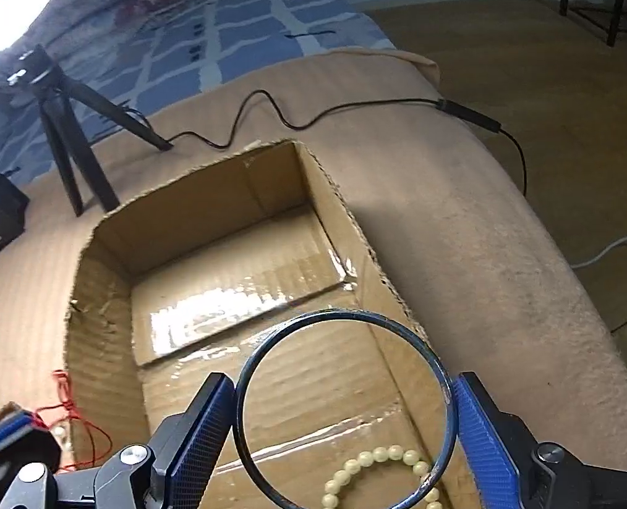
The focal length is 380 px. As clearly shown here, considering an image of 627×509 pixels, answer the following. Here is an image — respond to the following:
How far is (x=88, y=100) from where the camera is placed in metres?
0.29

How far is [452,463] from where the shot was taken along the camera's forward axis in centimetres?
13.6

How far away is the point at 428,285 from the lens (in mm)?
231

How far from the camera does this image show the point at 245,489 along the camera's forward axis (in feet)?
0.57

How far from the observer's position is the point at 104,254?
246 millimetres

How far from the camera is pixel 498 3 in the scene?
1278 mm

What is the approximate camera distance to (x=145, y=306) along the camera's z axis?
25.8 cm

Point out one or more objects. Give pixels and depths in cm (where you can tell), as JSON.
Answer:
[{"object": "cream bead bracelet", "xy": [386, 500]}, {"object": "box", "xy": [101, 252], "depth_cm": 24.3}, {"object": "thin dark blue bangle", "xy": [341, 322]}]

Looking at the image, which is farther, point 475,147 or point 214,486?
point 475,147

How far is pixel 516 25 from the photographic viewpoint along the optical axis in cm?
112.2

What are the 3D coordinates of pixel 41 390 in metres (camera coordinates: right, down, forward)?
(-0.234, 0.109, 0.248)

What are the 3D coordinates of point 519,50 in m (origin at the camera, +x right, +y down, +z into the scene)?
(0.663, -0.693, 0.996)

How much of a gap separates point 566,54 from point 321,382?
1.37 m

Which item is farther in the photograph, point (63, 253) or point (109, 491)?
point (63, 253)

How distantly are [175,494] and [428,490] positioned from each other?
73 millimetres

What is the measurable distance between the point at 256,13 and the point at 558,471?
2.800 feet

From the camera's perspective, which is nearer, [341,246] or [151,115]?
[341,246]

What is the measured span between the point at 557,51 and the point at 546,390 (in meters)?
1.32
